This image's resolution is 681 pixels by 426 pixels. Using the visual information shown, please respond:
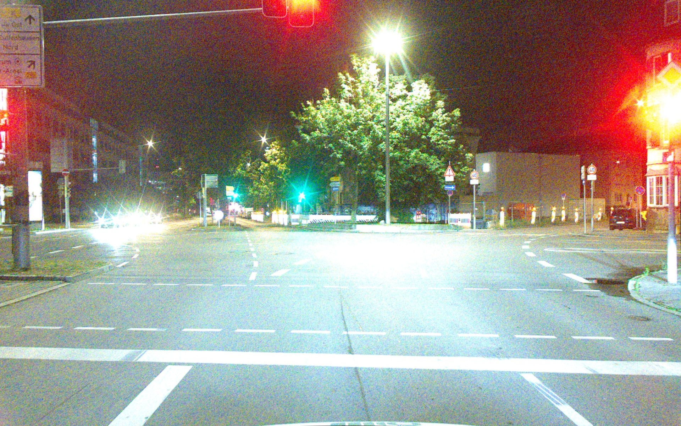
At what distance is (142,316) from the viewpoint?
8.25 m

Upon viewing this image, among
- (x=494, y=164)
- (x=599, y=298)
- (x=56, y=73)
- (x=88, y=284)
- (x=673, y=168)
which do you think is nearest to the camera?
(x=599, y=298)

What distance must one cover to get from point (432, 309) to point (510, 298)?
1861 millimetres

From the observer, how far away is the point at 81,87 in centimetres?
1317

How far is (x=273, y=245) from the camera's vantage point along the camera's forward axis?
2443 cm

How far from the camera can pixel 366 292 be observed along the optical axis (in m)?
10.6

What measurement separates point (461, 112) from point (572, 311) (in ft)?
132

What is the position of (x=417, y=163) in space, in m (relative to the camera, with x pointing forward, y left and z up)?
(42.39, -5.32, 3.23)

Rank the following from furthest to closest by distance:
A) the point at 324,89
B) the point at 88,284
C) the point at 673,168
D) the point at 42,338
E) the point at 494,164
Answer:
the point at 494,164, the point at 324,89, the point at 673,168, the point at 88,284, the point at 42,338

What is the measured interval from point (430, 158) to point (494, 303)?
37.2 meters

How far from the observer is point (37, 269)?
1339 cm

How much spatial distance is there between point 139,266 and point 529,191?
6923 cm

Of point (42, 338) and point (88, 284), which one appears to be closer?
point (42, 338)

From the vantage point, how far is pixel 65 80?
13191 millimetres

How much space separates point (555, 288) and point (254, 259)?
940 cm

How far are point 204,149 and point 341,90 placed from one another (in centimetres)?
2005

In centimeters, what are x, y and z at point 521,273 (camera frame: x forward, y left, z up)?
(1359, -415, -144)

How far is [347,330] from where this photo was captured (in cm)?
731

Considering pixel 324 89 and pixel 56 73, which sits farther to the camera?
pixel 324 89

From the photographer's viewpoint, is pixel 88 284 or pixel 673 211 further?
pixel 673 211

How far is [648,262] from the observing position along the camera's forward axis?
1549 centimetres

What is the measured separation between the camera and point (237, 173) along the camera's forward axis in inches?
2467

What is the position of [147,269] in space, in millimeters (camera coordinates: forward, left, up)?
(14751, 5112, -1479)
